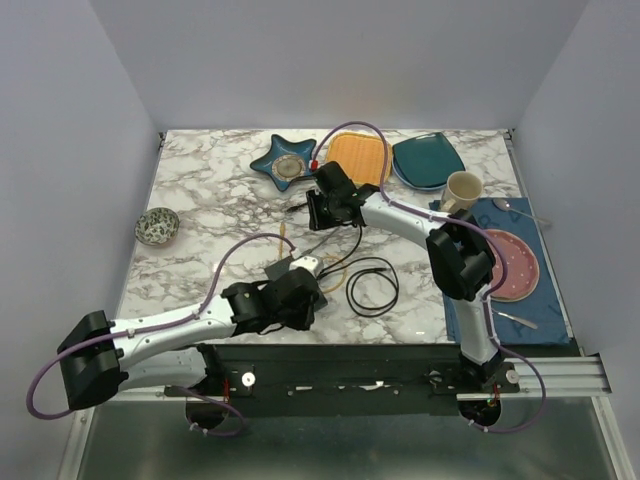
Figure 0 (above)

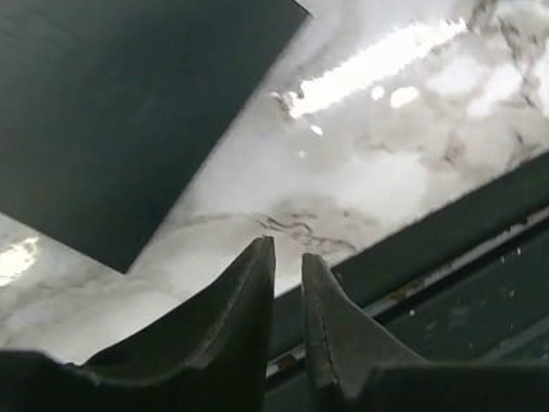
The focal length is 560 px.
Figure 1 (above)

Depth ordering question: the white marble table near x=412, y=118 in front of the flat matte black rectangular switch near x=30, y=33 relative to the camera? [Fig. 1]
No.

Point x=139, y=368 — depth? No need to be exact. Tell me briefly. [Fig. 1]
I'd say 8cm.

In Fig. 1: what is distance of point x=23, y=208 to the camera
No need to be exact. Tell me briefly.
16cm from the camera.

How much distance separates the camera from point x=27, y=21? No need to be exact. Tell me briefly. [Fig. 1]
It's about 15cm away.

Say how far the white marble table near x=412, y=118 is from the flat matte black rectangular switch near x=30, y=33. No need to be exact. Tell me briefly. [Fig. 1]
roughly 13cm

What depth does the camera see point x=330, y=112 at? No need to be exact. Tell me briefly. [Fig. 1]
It's roughly 20cm from the lens.

